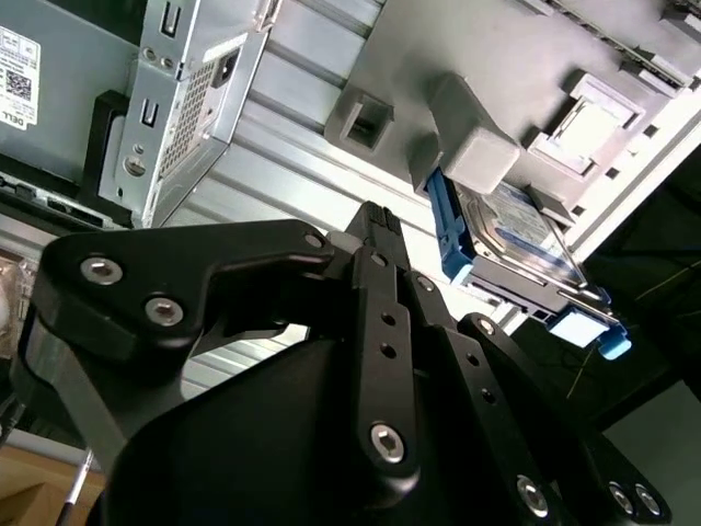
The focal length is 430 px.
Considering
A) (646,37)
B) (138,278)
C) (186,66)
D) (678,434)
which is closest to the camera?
(138,278)

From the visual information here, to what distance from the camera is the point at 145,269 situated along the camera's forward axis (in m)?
0.078

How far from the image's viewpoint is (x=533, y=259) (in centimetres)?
25.3

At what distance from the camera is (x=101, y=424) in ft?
0.215

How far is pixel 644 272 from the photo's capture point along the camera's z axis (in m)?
1.363

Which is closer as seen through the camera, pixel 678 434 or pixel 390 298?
pixel 390 298

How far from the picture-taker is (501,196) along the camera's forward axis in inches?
12.50

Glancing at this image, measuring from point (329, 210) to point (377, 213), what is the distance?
0.779 ft

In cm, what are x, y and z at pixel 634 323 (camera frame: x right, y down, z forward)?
(97.7, 21.6, 146.8)

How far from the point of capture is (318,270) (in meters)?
0.113

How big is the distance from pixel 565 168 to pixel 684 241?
4.104ft

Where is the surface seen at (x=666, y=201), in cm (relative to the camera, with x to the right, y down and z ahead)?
(89.7, -16.9, 121.2)

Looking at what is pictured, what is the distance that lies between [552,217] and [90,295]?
33.6 cm

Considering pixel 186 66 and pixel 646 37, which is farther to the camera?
pixel 646 37

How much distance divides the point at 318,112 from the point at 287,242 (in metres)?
0.263

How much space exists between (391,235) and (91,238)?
9.5cm

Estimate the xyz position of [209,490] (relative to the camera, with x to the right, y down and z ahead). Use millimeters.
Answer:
(-18, 29, 55)

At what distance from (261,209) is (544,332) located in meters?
1.397

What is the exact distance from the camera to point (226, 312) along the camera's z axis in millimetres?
100

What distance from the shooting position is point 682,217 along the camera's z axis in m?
1.236

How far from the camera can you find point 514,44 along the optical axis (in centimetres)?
30.4

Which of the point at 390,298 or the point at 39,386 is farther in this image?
the point at 390,298

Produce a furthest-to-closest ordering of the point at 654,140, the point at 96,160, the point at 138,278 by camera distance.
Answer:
the point at 654,140 > the point at 96,160 > the point at 138,278
